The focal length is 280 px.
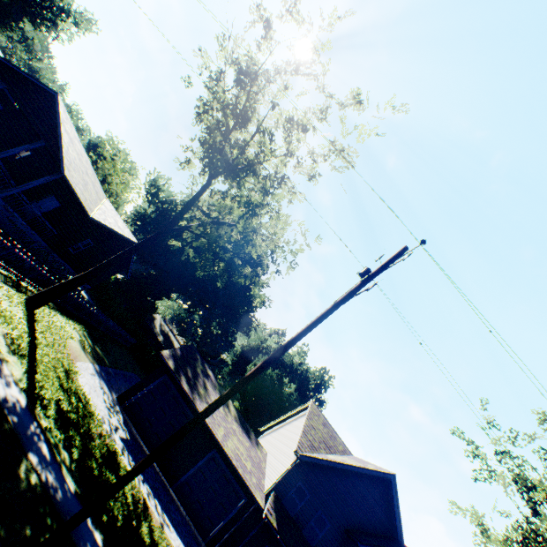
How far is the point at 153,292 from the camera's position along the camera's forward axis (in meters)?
43.8

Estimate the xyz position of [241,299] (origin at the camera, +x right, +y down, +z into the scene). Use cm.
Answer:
(-550, 438, 4778)

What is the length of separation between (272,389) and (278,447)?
27505mm

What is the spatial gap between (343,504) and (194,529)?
924cm

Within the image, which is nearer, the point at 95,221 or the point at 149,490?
the point at 149,490

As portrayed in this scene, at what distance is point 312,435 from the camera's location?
21.1 meters

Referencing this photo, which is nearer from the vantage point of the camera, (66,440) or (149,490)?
(66,440)

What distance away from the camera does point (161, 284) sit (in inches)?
1690

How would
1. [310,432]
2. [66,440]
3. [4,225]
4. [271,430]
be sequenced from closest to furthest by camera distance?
[66,440] → [4,225] → [310,432] → [271,430]

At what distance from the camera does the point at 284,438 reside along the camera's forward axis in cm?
2273

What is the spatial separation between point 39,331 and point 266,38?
17.4m

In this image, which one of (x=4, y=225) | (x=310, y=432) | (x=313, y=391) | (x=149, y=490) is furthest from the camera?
(x=313, y=391)

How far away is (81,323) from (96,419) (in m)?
11.1

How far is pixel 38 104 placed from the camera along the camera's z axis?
17346 mm

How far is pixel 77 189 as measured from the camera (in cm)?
1727

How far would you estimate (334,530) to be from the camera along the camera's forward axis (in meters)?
17.5

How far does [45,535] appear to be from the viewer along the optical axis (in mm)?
5723

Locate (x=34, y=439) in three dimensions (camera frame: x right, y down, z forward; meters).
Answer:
(-6.24, 4.34, 7.30)

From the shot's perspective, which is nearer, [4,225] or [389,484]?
[4,225]

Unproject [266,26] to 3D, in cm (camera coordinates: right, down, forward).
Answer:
(-35, -1282, 1460)

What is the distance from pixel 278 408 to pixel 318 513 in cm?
3248

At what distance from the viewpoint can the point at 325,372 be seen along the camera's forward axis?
61.9 meters

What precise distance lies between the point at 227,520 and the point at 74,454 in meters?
11.9
